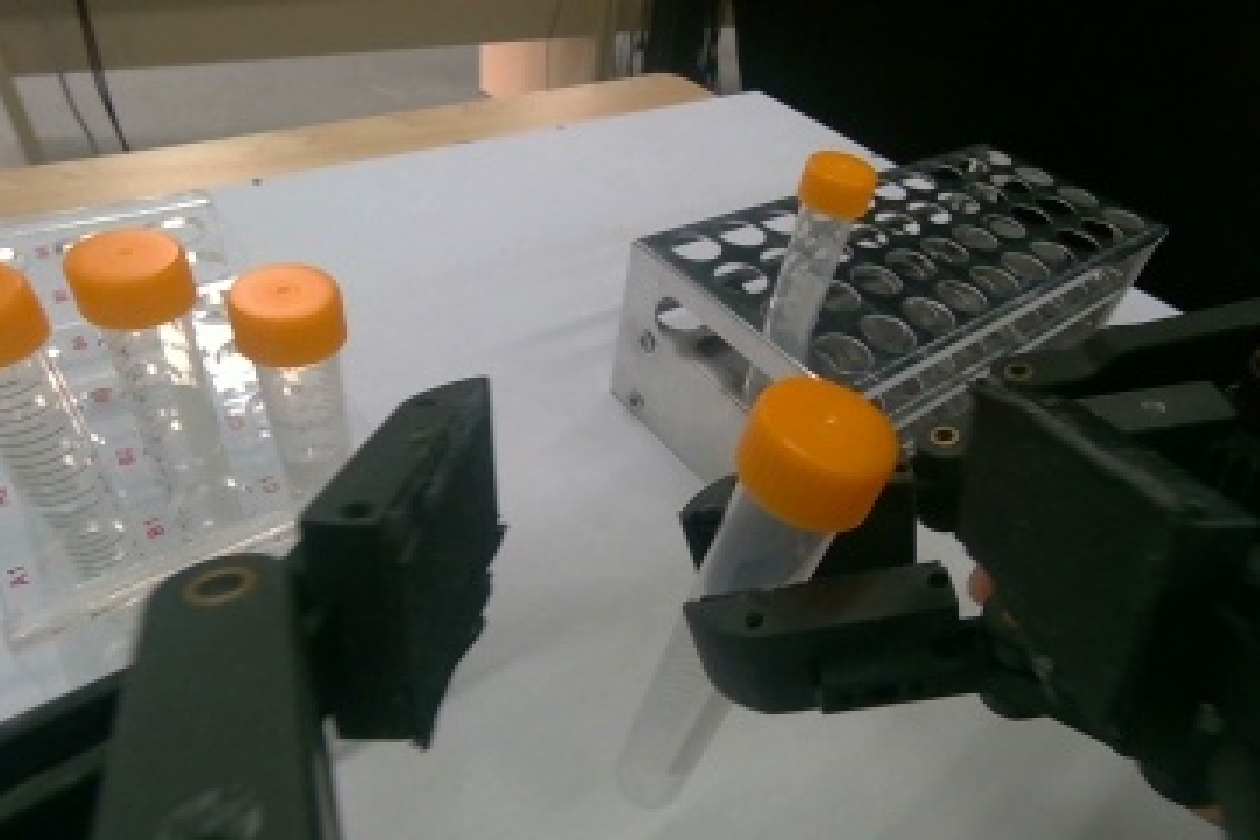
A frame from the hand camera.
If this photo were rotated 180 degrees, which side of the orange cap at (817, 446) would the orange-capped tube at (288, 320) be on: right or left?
Right
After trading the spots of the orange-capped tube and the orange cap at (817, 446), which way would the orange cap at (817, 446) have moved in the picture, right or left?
Left
